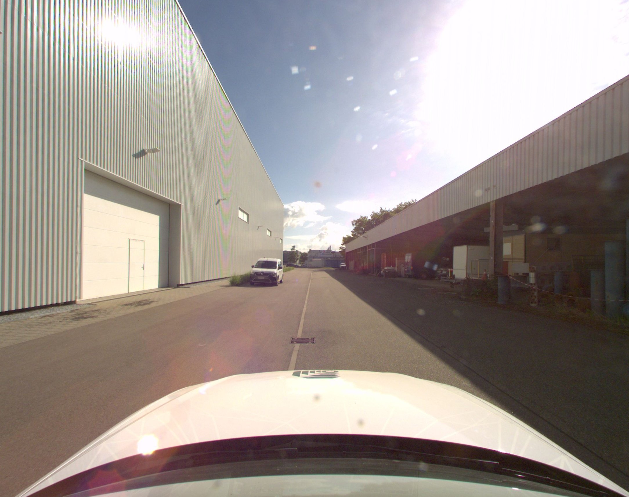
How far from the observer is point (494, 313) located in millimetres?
7898

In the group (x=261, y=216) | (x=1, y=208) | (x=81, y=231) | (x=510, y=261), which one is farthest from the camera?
(x=261, y=216)

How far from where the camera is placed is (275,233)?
2028 inches

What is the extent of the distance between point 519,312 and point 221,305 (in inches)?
366

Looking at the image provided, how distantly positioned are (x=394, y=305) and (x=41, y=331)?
30.3 feet

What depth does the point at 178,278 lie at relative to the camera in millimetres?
14902

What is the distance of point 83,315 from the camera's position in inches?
279

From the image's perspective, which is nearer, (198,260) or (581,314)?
(581,314)

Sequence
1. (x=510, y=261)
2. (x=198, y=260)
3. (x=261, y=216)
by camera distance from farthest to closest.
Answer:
(x=261, y=216) > (x=198, y=260) > (x=510, y=261)

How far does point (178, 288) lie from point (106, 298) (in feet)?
15.0

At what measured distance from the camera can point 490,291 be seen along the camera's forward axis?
1080 cm

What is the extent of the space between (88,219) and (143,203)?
3341 mm

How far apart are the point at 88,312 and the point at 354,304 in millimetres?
8049

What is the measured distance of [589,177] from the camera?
1275cm

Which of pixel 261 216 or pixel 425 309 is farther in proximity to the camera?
pixel 261 216

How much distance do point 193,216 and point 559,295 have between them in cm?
1704

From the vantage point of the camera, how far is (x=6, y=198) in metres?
6.54

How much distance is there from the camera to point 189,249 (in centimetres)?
1611

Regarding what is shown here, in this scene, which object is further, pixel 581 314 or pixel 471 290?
pixel 471 290

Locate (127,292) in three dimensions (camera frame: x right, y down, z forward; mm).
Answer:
(-7863, 1855, 11656)

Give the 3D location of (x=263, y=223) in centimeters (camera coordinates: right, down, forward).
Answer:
(-715, -337, 3950)

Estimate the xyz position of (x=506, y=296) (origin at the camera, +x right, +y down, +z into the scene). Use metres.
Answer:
(6.52, 1.61, 9.57)

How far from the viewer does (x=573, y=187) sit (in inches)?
556
